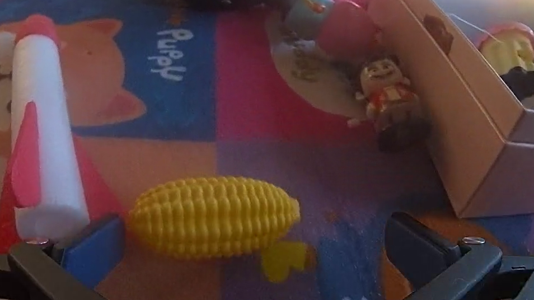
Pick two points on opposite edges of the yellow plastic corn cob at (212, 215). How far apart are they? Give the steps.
Real size ≈ 2.9 cm
Endpoints: (210, 176), (215, 257)
Size in the image = √((215 - 210)² + (257 - 176)²) = 81 px
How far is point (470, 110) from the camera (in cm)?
18.3
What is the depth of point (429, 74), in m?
0.223
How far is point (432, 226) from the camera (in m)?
0.184
